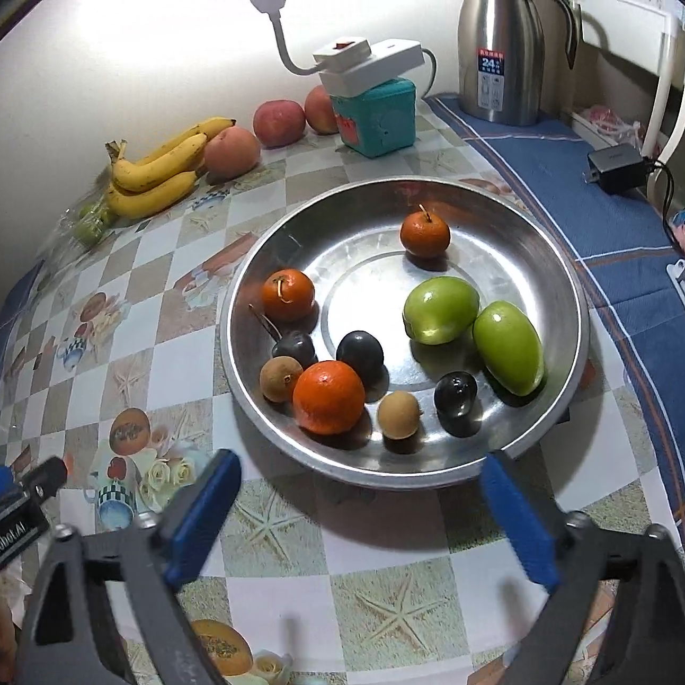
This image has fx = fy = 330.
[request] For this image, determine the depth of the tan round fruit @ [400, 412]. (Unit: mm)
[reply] 164 millimeters
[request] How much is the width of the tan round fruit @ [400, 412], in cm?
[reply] 2 centimeters
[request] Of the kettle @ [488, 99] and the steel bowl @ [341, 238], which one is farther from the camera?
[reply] The kettle
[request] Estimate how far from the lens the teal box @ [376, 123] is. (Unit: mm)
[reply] 273 millimeters
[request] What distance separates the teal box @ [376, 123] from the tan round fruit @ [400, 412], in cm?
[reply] 30 centimeters
